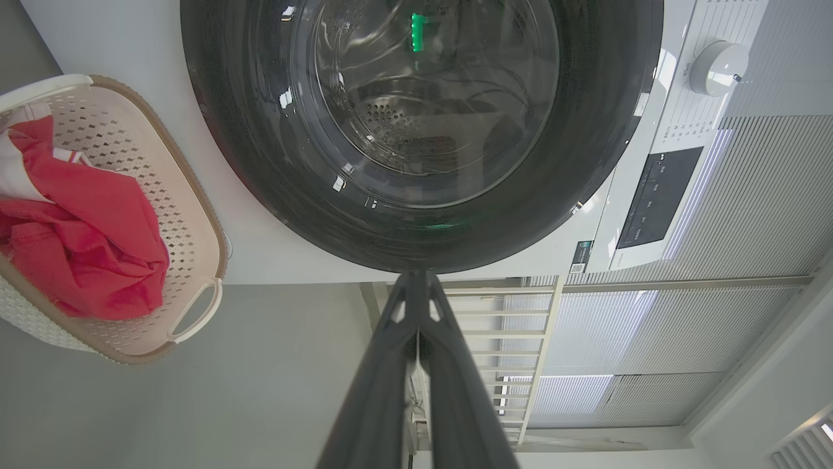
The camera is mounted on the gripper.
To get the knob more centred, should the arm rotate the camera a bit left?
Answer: no
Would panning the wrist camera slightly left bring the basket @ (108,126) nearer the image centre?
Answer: yes
